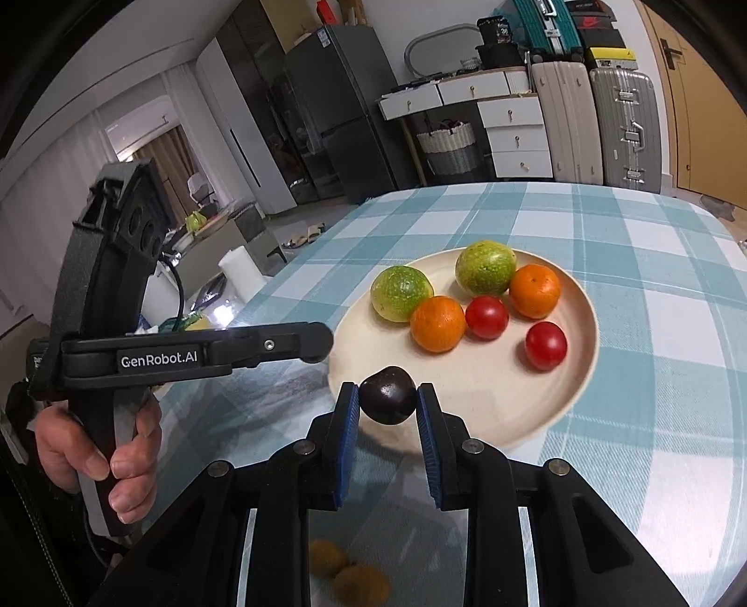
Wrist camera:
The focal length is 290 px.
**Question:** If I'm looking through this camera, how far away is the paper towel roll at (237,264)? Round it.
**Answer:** approximately 0.56 m

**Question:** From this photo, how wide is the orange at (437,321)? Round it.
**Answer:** approximately 0.04 m

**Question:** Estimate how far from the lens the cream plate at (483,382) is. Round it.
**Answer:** approximately 0.18 m

